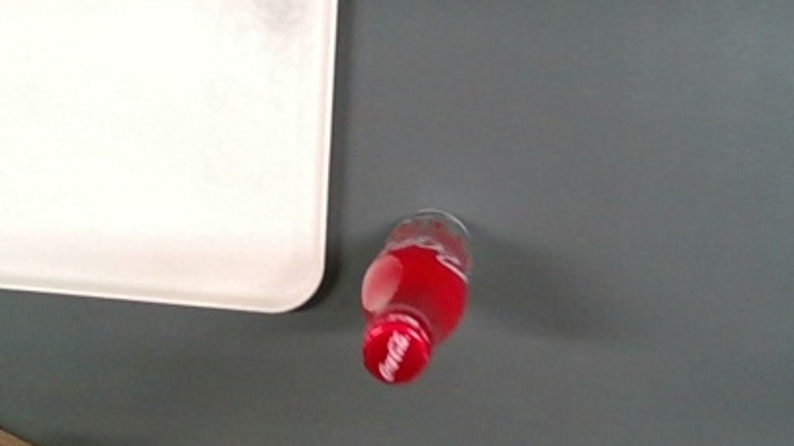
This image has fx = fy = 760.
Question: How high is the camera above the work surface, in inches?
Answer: 18.2

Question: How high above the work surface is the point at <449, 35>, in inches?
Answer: 0.0

